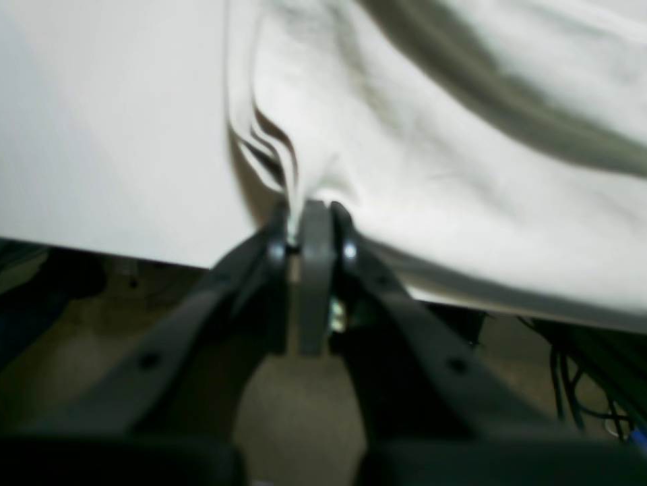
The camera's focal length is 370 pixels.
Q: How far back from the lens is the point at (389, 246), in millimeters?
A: ~122 mm.
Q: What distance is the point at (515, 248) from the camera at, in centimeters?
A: ~12.6 cm.
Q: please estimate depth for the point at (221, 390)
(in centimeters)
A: ~7.7 cm.
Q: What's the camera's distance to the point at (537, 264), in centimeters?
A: ~12.6 cm.
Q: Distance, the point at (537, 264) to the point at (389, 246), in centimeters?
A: ~5.1 cm.
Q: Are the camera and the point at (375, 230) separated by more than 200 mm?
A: No.
